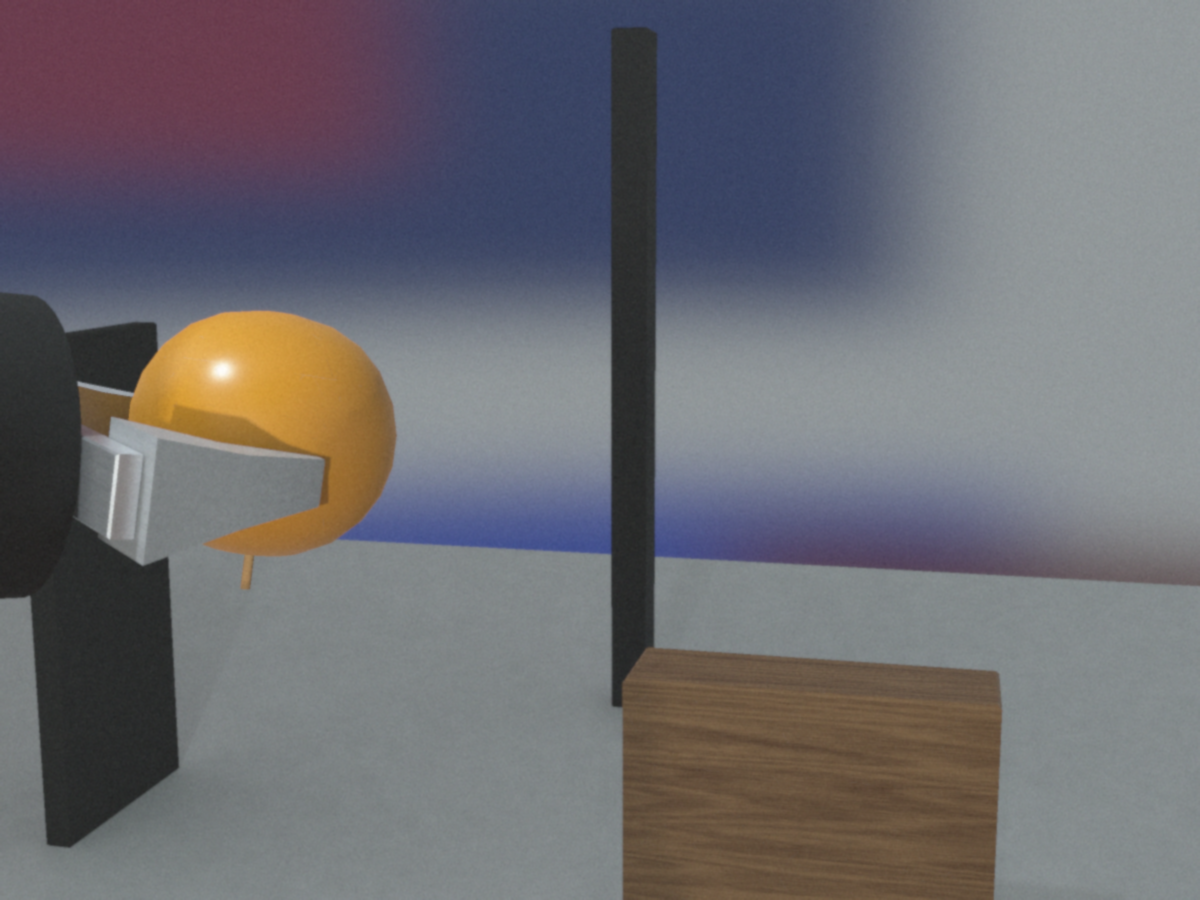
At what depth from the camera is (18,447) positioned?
1.002 feet

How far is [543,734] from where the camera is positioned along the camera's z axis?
3.070 metres

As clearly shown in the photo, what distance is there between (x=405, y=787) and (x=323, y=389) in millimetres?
2542

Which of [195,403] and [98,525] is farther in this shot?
[195,403]

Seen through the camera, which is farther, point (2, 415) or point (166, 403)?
point (166, 403)

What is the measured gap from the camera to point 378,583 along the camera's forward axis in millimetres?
4268

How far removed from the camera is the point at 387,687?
3365mm

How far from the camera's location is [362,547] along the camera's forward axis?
15.439 feet

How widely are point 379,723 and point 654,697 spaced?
165.0 cm

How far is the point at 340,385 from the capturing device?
35.8 cm

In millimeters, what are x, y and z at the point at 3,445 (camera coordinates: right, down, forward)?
(-120, -1, 303)

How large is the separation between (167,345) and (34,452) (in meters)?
0.063

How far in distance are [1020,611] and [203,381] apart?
3842mm

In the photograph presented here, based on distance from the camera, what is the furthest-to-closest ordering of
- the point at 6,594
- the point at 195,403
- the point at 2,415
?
the point at 195,403
the point at 6,594
the point at 2,415

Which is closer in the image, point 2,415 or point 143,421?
point 2,415

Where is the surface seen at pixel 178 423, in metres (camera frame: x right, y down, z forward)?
(-0.098, -0.006, 0.349)

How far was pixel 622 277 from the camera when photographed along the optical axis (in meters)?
3.074

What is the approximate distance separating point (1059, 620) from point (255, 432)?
149.05 inches

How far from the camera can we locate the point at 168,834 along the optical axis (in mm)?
2592

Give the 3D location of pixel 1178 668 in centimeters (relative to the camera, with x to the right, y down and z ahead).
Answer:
(134.2, 50.7, 349.2)

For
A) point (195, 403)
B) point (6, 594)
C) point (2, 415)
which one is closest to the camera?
point (2, 415)

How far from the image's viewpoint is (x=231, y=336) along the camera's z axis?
0.356m
